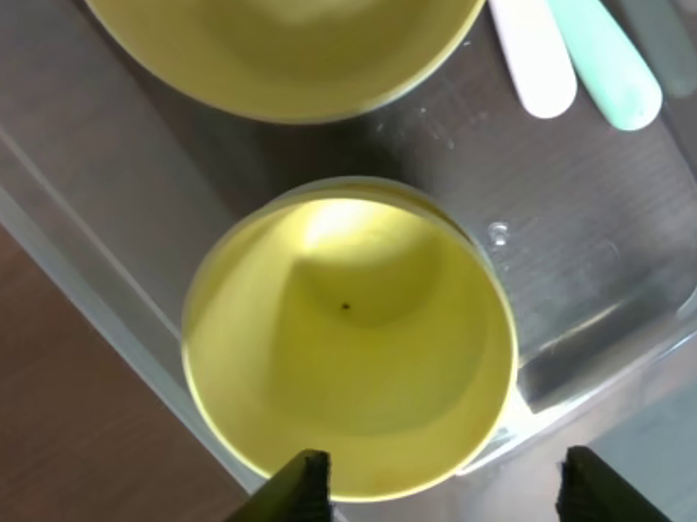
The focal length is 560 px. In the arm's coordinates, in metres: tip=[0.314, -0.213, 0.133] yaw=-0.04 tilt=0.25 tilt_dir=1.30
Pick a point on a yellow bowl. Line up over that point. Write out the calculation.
Yellow bowl: pixel (350, 336)
Spot straight below the gripper: (411, 312)
Error right in the picture ~ -0.022 m
Error up in the picture ~ -0.008 m
Picture right, in the arm's axes = (cos(yaw), sin(yaw)) = (cos(-0.04), sin(-0.04)) = (0.999, -0.040)
Picture up, in the arm's axes = (-sin(yaw), cos(yaw)) = (0.040, 0.999)
Move = error right * picture right + error up * picture up = -0.022 * (0.999, -0.040) + (-0.008) * (0.040, 0.999) = (-0.022, -0.007) m
Goal = tip + move = (0.314, -0.213) + (-0.022, -0.007) = (0.292, -0.220) m
Distance to move = sqrt((-0.022)**2 + (-0.007)**2) = 0.023 m
Lined up to begin with (within 0.02 m)? 0.023 >= 0.02, so no
